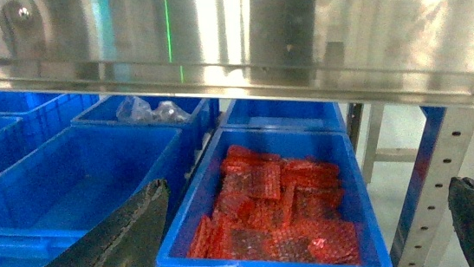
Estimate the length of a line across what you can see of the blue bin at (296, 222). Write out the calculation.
Real size ~ 34.9 cm
Edge pixels: (173, 222), (376, 222)
Apparent size = 376 - 173 = 203 px
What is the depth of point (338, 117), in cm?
102.5
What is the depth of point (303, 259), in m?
0.63
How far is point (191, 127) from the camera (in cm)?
98.9
